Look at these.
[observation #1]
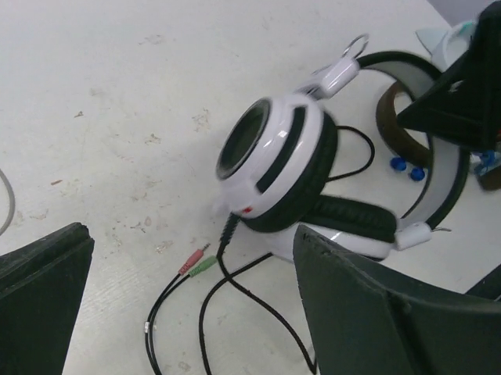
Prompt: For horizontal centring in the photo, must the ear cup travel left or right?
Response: left

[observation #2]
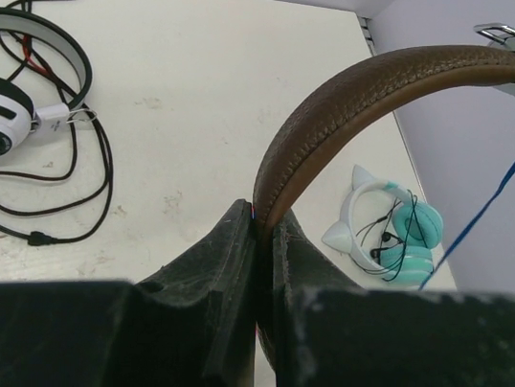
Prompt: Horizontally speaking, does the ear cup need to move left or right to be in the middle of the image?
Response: left

